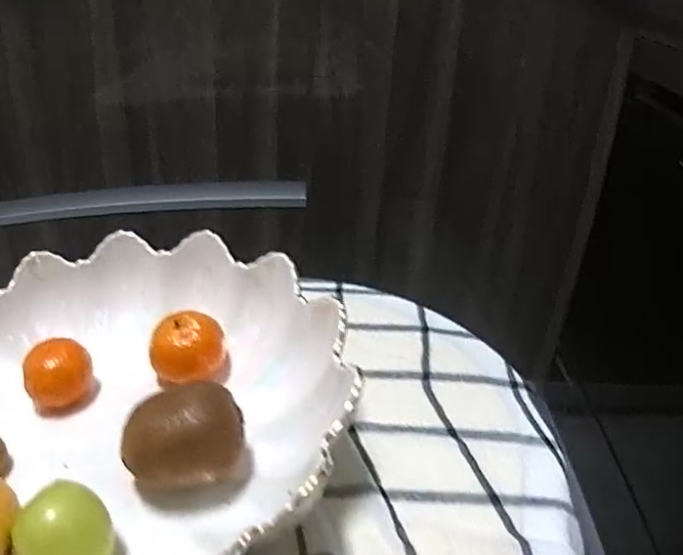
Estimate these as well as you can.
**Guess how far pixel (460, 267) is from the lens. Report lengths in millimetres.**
Maybe 895 mm.

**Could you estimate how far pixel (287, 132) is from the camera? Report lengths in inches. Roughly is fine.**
Depth: 31 in.

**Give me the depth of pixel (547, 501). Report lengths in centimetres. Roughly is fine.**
Pixel (547, 501) sits about 30 cm away.

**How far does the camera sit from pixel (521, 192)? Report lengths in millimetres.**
Approximately 834 mm.

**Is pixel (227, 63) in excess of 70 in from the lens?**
no

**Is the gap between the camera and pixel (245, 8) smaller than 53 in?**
yes

